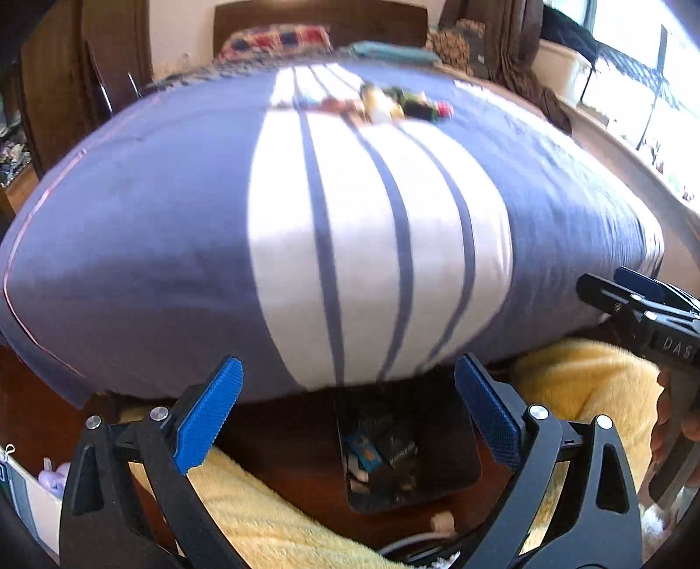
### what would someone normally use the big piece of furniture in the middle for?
it's normally used for sleeping or resting on.

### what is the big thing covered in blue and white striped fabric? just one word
bed

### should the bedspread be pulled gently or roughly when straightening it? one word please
gently

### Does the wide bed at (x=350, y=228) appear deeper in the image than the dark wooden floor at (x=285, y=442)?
no

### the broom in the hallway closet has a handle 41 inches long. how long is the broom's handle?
the broom's handle is 41 inches long.

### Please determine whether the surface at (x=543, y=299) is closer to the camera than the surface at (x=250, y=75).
yes

